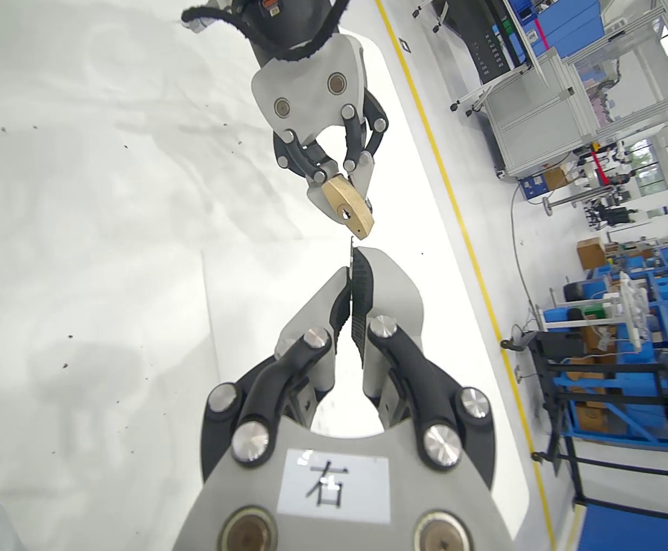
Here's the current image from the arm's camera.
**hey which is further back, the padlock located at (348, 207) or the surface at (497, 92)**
That's the surface at (497, 92).

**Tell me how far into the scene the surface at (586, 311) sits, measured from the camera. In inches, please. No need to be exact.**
95 inches.

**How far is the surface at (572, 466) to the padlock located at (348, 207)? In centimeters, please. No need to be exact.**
Somewhere around 327 centimeters.

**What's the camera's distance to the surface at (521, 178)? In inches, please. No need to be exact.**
I'd say 109 inches.

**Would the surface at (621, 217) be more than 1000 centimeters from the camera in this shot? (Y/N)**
N

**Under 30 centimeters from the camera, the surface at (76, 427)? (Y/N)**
Y

